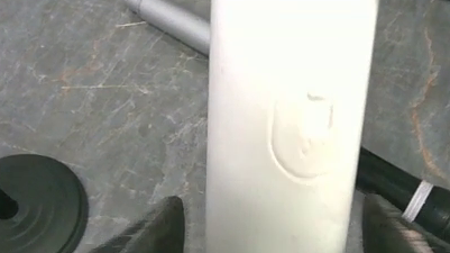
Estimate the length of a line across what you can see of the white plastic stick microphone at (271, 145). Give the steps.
Physical size ≈ 3.1 cm
Endpoints: (208, 143), (358, 148)
Size in the image = √((358 − 208)² + (148 − 143)²) = 150 px
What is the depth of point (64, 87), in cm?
46.3
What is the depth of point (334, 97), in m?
0.094
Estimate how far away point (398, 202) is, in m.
0.397
